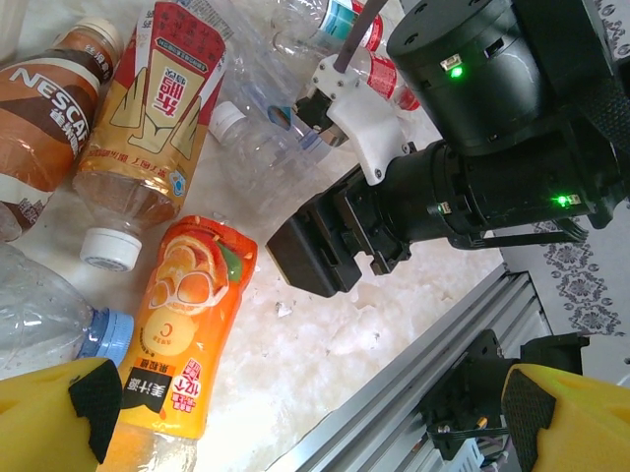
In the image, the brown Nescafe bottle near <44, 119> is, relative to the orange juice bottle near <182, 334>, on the left.
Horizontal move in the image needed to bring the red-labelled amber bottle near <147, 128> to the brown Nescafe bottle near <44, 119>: left.
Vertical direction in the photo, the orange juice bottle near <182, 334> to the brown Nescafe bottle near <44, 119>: up.
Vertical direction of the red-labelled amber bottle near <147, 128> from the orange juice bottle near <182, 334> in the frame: up
